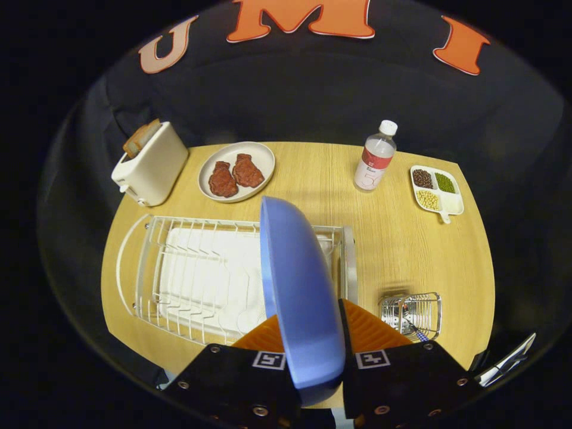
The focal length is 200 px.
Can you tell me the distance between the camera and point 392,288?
0.30 meters

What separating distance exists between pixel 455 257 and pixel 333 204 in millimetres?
319

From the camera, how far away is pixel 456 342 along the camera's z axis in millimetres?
202

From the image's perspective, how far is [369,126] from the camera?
1.495 ft

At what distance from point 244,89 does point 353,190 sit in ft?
1.38

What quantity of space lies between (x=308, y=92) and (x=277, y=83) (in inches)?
3.30

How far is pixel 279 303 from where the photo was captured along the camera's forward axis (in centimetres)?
7.4

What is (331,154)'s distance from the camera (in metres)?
0.46

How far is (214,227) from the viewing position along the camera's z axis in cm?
37.9

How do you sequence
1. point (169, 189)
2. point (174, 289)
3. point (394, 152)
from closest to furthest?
point (394, 152) → point (174, 289) → point (169, 189)

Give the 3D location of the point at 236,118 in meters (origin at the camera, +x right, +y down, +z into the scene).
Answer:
(-0.164, -0.330, 0.516)

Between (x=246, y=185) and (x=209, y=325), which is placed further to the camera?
(x=246, y=185)

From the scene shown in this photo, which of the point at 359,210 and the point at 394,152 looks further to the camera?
the point at 359,210

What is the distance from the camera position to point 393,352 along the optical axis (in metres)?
0.05

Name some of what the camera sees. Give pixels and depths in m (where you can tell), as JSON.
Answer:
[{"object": "blue plate", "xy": [300, 292], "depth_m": 0.079}, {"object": "white wire dish rack", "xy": [195, 277]}, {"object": "small wire basket", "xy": [413, 315]}, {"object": "oval plate", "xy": [213, 161], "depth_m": 0.463}, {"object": "round wooden table", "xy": [404, 238], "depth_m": 0.342}, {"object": "divided tray", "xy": [453, 204], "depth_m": 0.346}]

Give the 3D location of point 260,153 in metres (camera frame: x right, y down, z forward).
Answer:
(-0.069, -0.174, 0.465)

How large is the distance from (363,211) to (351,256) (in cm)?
18.4

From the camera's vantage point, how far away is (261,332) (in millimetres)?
93
